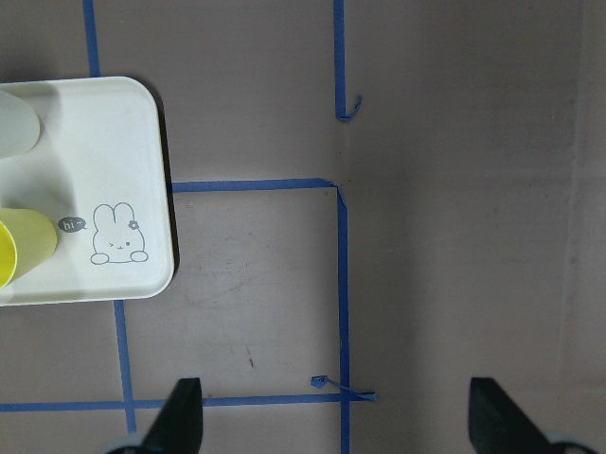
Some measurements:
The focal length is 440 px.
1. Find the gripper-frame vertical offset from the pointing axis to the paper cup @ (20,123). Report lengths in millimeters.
126 millimeters up
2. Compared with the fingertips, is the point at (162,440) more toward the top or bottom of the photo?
bottom
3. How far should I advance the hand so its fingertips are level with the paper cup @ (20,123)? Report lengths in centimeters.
25.4 centimeters
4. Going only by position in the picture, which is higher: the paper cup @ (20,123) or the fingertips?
the paper cup @ (20,123)
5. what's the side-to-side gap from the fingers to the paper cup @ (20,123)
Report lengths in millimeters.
276 millimeters left
